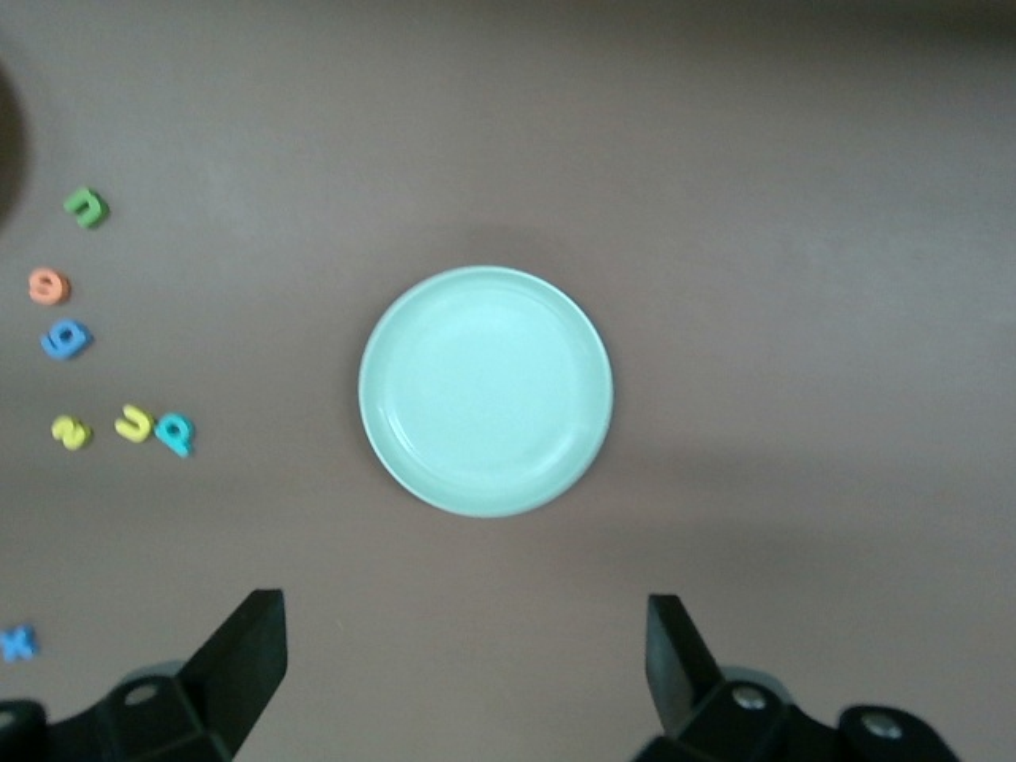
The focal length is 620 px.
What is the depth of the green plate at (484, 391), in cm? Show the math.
Physical span ≈ 20.4 cm
Edges: (429, 278), (542, 504)
Apparent span = √((542 - 429)² + (504 - 278)²) = 253 px
Distance from the camera = focal length · physical span / apparent span = 620 · 20.4 / 253 = 50.0 cm
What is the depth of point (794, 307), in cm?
51.0
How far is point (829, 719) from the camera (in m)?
0.55
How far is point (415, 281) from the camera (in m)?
0.50
